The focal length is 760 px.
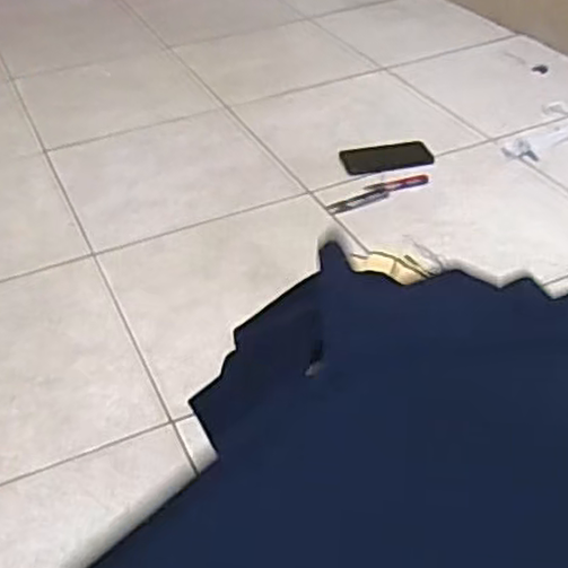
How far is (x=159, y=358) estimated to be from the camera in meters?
1.036

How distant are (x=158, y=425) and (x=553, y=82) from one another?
3.788 ft

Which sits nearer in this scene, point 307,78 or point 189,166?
point 189,166

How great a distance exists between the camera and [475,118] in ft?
4.968

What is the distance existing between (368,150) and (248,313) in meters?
0.499

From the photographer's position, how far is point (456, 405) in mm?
834

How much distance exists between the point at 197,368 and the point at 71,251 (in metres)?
0.348

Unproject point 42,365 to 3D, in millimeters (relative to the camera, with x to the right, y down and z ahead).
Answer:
(-331, 111, 1032)

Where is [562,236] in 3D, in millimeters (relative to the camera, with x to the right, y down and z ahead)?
(449, -76, 1233)

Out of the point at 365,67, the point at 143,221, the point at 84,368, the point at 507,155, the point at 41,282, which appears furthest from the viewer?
the point at 365,67

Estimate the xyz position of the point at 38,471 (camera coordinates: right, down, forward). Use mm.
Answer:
(-294, 225, 904)

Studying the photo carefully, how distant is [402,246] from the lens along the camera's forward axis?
3.964 feet

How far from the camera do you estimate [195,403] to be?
968 mm

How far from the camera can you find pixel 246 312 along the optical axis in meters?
1.092

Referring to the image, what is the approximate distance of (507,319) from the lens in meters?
0.888

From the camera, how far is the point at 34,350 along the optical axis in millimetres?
1052

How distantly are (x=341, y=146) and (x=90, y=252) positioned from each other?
519 mm

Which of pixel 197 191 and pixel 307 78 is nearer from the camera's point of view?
pixel 197 191

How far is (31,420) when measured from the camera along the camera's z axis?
964 millimetres

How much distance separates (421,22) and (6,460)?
1.473 meters

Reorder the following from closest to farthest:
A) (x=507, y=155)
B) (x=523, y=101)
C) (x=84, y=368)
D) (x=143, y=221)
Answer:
(x=84, y=368), (x=143, y=221), (x=507, y=155), (x=523, y=101)

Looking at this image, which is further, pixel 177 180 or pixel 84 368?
pixel 177 180

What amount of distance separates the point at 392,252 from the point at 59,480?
0.583 m
